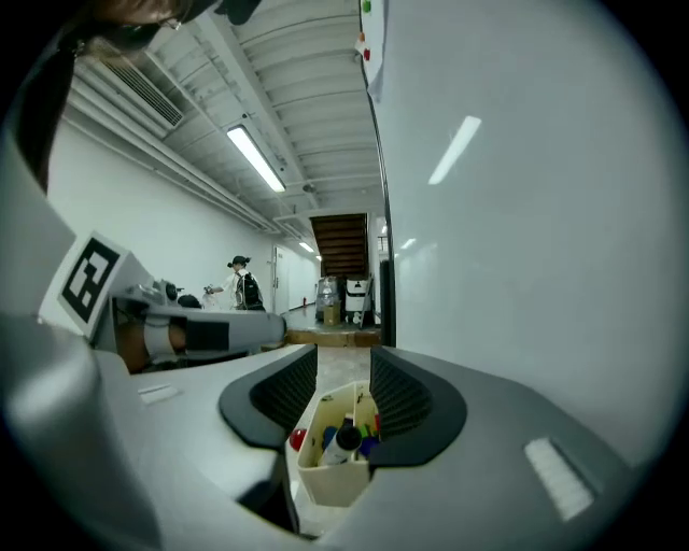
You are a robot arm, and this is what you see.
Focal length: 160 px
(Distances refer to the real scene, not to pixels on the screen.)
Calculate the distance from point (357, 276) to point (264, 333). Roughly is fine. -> 3.4 m
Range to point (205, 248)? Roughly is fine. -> 1.9 m
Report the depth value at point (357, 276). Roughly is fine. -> 3.5 m
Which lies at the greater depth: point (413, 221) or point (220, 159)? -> point (220, 159)
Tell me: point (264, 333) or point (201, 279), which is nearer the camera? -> point (264, 333)
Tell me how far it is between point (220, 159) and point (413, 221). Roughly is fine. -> 2.6 m
